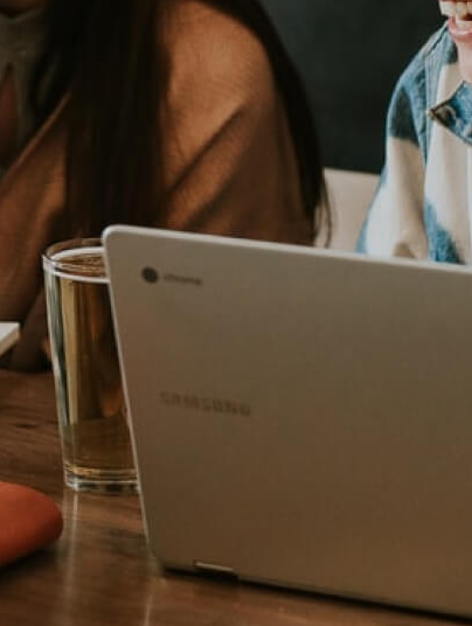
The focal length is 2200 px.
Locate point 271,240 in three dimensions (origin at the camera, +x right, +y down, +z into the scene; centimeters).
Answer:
(4, -8, 234)

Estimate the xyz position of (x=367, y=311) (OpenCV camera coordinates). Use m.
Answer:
(0.08, 0.00, 1.26)

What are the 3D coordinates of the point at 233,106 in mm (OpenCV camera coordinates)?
(-3, -213, 2263)

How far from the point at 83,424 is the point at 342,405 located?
30cm

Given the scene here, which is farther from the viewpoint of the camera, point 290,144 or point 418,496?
point 290,144

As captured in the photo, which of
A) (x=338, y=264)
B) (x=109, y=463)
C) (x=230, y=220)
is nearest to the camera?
(x=338, y=264)

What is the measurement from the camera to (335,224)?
257 centimetres

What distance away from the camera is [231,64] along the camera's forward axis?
2278 mm

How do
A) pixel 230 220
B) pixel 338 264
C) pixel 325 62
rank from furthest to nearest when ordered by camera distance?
pixel 325 62
pixel 230 220
pixel 338 264

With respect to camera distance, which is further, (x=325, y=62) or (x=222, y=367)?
(x=325, y=62)

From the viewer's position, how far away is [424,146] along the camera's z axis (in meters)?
1.94

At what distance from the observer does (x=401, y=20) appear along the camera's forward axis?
8.66ft

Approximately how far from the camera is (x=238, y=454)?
4.41 feet

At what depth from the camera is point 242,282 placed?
129 centimetres

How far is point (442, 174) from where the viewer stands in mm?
1917

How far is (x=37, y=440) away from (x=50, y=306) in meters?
0.15

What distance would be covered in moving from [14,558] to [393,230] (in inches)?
26.6

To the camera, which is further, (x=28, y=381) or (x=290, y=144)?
(x=290, y=144)

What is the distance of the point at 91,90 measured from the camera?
7.40 feet

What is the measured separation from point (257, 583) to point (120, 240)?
0.24 metres

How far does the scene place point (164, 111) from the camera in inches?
88.8

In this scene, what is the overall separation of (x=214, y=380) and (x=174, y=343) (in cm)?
3

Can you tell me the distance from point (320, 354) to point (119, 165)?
3.20 feet
